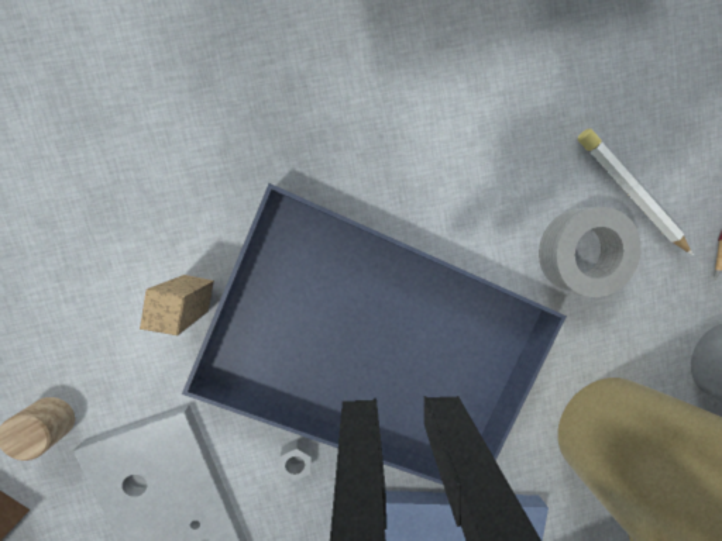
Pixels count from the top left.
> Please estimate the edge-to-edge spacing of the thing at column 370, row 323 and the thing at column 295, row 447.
roughly 1.6 centimeters
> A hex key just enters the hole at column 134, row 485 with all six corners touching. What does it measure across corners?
roughly 1.5 centimeters
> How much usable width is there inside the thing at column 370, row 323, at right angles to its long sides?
roughly 12.2 centimeters
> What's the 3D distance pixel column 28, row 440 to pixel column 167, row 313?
roughly 11.7 centimeters
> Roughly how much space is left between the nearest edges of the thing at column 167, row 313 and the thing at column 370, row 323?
roughly 0.7 centimeters
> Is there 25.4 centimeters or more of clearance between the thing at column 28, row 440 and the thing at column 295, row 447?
no
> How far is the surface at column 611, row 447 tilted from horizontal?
roughly 86°
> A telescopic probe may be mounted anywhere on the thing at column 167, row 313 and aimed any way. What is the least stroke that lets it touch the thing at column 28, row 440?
roughly 8.8 centimeters
